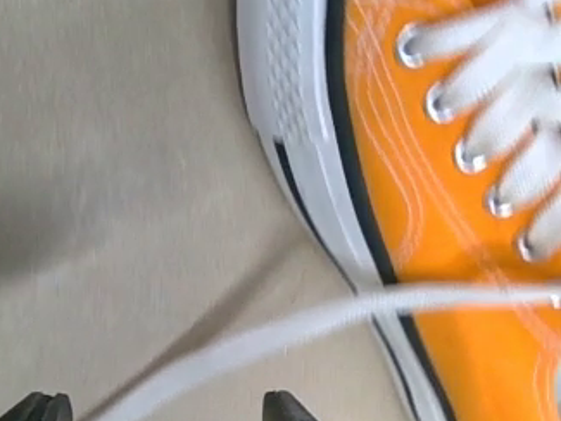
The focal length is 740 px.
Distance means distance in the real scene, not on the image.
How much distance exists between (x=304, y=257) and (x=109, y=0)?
9.3 centimetres

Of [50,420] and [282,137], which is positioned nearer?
[50,420]

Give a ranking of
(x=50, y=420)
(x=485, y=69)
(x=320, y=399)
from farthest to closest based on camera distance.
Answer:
(x=320, y=399), (x=485, y=69), (x=50, y=420)

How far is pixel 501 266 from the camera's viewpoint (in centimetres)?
19.1

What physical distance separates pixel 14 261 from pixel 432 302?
4.04 inches

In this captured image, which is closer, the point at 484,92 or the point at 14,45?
the point at 14,45

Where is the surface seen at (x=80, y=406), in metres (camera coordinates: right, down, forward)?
(-0.052, 0.050, 0.184)

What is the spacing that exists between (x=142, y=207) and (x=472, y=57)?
0.271 feet

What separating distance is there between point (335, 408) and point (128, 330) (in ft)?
0.300

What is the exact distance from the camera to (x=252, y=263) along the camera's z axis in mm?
206

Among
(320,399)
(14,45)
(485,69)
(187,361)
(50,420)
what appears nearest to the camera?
(50,420)

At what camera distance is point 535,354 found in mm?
194

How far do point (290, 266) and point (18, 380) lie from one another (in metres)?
0.083

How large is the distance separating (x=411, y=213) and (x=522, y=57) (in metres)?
0.042

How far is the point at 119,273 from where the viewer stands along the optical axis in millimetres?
180

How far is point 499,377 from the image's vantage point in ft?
0.644

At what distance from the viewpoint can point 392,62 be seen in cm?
17.2

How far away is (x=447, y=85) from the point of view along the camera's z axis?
6.86 inches

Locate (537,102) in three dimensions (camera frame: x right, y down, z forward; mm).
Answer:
(59, -24, 182)

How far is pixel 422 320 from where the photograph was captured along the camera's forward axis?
0.196 meters

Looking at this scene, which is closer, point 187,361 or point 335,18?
point 335,18

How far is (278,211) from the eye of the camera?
0.207 metres

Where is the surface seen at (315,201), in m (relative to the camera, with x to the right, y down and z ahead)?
(0.008, -0.002, 0.184)
